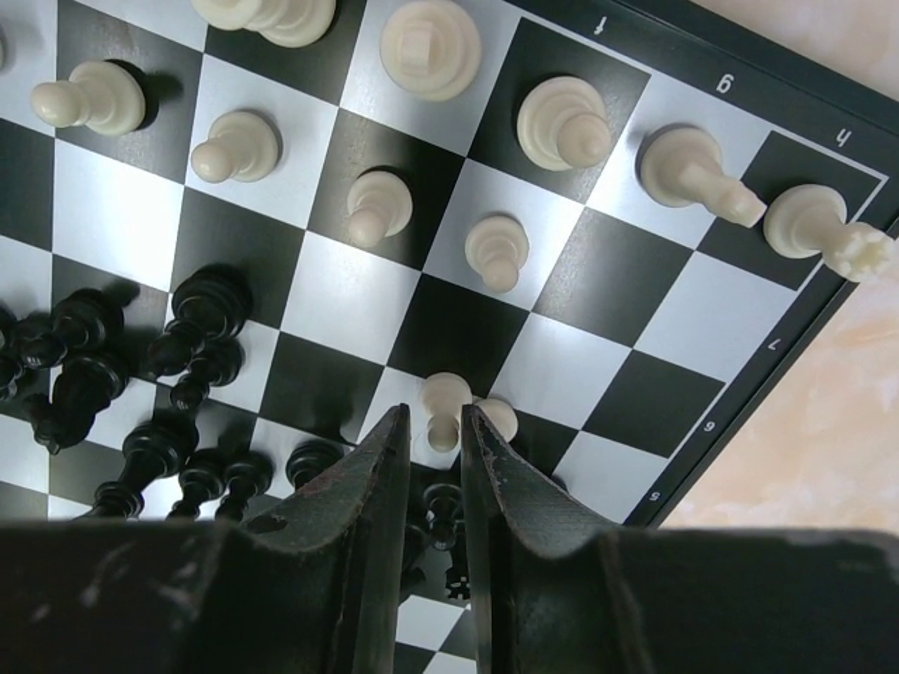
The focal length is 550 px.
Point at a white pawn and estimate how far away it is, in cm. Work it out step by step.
Location: (101, 98)
Opposite edges: (31, 98), (143, 98)
Apparent size = 143 − 31 = 112 px
Physical size ≈ 2.2 cm
Depth = focal length × physical size / apparent size = 550 × 2.2 / 112 = 10.8 cm
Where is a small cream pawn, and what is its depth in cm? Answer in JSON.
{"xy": [379, 200], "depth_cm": 12.6}
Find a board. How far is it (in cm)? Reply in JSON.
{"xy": [651, 323], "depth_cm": 15.1}
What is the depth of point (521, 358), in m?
0.158
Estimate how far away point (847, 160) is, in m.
0.128
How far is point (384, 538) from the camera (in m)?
0.089
